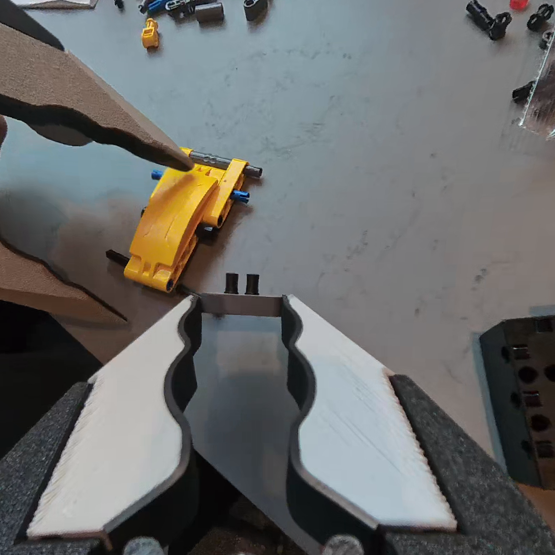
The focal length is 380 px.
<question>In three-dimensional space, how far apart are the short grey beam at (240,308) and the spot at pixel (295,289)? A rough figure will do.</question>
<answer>Best guess: 43 mm.</answer>
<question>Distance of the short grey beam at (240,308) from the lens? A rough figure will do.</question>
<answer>About 146 mm.</answer>
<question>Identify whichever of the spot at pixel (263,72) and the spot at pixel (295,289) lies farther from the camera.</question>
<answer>The spot at pixel (263,72) is deeper.</answer>
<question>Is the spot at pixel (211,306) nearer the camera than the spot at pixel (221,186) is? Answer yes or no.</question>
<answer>Yes.</answer>
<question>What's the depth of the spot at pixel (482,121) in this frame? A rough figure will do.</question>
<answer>About 205 mm from the camera.</answer>
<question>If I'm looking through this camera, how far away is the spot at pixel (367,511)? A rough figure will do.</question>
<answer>Maybe 61 mm.</answer>
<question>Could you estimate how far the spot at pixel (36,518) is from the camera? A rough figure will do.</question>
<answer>55 mm.</answer>
